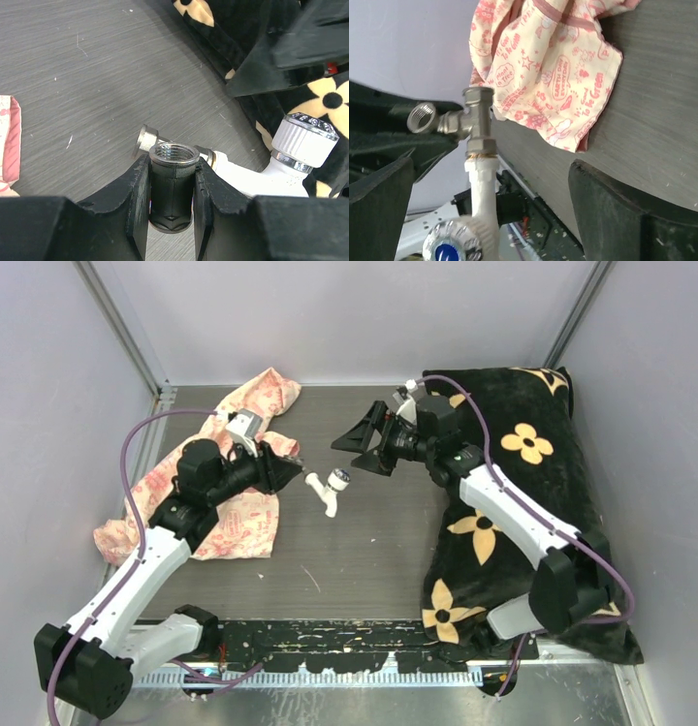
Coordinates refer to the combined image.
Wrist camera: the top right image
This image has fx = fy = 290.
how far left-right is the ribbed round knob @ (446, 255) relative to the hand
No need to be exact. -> Left: 23 mm.
